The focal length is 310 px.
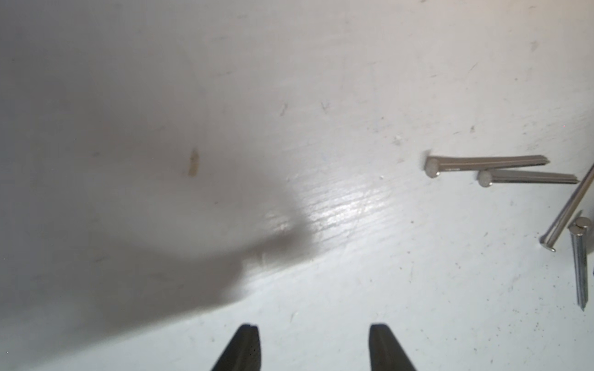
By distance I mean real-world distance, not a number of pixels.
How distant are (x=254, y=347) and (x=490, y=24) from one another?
130 mm

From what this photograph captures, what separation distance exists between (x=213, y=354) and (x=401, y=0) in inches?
5.09

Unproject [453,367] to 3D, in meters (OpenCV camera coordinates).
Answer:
(0.088, 0.094, 0.171)

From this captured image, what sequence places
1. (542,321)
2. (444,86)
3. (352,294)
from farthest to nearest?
(542,321), (352,294), (444,86)

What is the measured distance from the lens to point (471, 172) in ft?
0.42

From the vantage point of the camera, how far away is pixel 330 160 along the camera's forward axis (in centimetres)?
10.4

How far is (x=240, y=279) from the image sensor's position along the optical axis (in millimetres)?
109

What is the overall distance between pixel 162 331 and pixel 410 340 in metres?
0.11

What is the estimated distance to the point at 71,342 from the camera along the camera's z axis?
0.10m

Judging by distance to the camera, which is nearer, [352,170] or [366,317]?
[352,170]

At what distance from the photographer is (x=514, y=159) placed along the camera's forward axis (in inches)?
5.20

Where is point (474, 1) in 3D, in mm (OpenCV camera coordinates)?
(62, -60, 100)

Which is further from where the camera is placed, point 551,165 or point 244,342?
point 551,165

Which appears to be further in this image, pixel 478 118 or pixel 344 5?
pixel 478 118

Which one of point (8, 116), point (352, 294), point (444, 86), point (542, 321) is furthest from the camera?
point (542, 321)

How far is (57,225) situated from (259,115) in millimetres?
59

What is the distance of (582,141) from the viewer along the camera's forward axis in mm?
145

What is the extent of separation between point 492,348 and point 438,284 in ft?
0.25

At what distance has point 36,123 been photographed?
7.7cm

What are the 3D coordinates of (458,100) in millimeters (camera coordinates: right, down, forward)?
(62, -30, 112)

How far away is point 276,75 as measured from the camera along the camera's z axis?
0.09 metres

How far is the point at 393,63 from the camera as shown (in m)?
0.10

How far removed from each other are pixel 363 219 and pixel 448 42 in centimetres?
6.7
